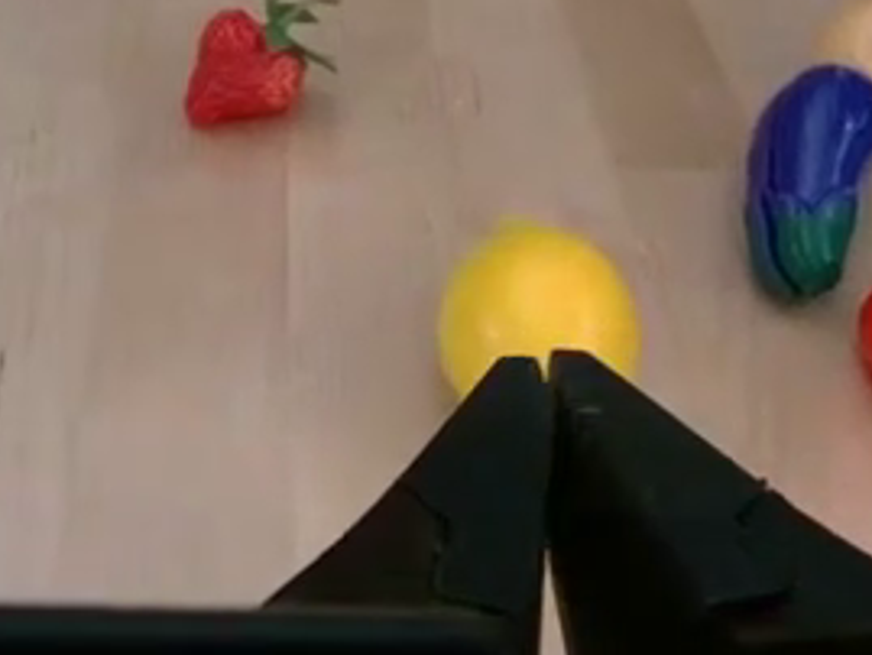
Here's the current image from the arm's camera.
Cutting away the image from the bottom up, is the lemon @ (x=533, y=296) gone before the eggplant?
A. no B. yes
B
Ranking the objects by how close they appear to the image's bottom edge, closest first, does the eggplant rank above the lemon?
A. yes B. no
B
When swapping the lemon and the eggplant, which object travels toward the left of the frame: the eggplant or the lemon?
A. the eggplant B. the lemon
A
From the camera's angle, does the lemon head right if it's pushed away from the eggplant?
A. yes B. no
B
